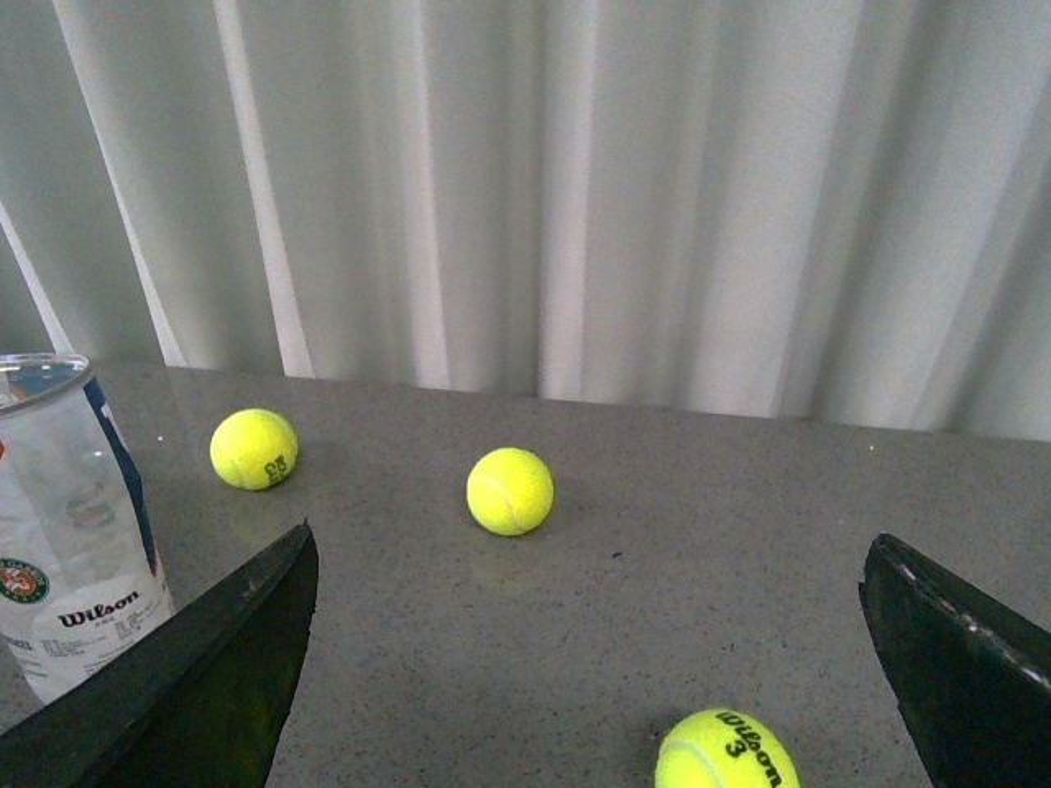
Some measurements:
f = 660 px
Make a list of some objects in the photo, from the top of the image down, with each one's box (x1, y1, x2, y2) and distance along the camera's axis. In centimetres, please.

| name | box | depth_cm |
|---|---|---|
| yellow tennis ball | [210, 409, 299, 491] | 54.6 |
| yellow tennis ball | [466, 448, 553, 535] | 49.8 |
| yellow tennis ball | [655, 709, 800, 788] | 30.3 |

